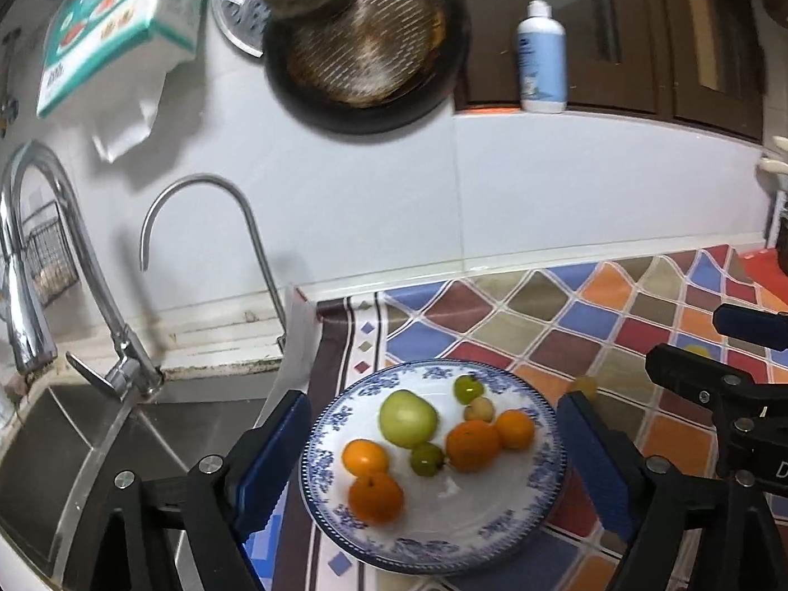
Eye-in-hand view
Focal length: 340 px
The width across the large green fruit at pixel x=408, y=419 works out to 46 millimetres.
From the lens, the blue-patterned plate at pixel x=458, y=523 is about 207 millimetres away.
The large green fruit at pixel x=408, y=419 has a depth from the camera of 256 millimetres.
